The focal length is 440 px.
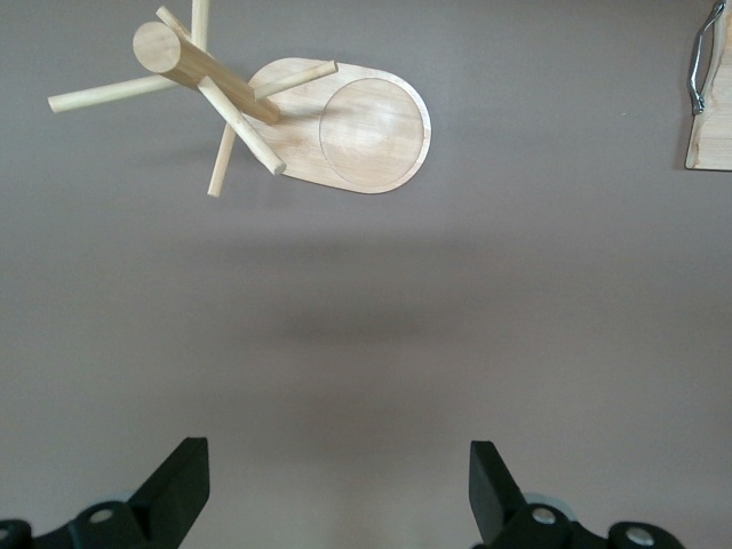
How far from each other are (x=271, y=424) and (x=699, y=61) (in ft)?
2.212

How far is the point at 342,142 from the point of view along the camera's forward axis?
1.657 feet

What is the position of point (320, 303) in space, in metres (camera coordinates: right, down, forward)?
(-0.061, 0.031, 0.558)

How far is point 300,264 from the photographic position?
545mm

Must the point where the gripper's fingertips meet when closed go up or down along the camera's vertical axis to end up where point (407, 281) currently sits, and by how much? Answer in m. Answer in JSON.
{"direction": "up", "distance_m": 0.059}

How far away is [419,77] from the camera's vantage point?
1.622ft

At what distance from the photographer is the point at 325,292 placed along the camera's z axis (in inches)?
21.80

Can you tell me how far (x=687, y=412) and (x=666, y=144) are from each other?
0.364 meters

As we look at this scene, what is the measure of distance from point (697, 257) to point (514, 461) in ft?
1.172

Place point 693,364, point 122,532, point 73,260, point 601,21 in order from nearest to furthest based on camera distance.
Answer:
1. point 122,532
2. point 601,21
3. point 73,260
4. point 693,364

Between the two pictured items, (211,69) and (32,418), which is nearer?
(211,69)

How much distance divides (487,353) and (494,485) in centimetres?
47.6

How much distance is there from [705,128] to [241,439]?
68.7 cm

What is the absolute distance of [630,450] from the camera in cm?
61.8

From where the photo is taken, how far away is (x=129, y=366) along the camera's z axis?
1.886ft

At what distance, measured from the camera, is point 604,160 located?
1.704 feet

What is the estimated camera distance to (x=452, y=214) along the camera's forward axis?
533 mm

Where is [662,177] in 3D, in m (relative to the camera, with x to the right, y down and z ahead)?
(0.351, -0.121, 0.525)

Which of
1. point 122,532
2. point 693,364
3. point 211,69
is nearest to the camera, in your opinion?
point 122,532

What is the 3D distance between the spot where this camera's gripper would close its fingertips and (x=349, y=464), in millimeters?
493

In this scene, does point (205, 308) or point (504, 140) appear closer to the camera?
point (504, 140)

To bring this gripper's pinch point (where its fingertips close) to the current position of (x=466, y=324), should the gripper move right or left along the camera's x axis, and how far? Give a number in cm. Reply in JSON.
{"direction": "right", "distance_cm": 13.4}

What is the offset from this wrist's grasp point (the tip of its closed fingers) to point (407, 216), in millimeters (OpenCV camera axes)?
(56, -137, 368)

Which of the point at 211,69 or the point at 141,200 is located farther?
the point at 141,200

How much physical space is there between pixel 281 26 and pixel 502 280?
1.274ft

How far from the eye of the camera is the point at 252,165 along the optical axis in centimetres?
51.6

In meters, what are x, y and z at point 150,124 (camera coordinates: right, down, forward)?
(-0.250, -0.177, 0.503)
